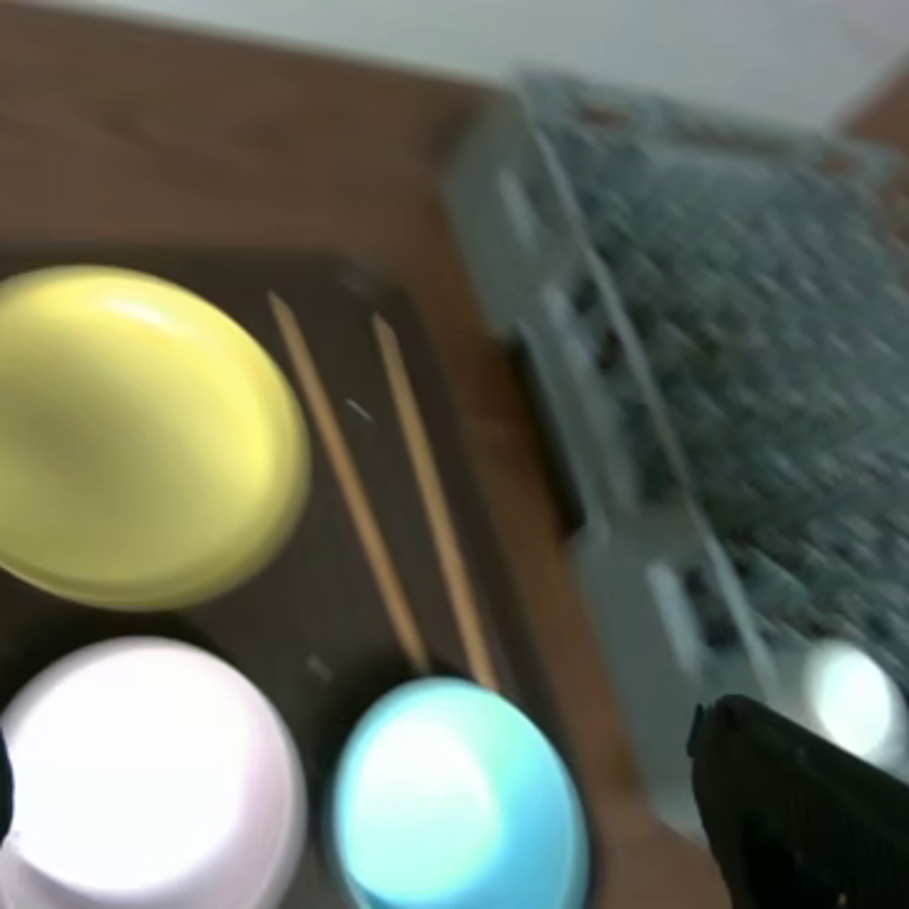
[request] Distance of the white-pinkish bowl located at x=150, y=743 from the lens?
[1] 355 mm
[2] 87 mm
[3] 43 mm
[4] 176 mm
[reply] [1] 355 mm
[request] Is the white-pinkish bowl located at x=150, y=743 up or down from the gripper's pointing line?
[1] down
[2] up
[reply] [1] down
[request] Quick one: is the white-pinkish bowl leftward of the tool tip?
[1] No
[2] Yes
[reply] [2] Yes
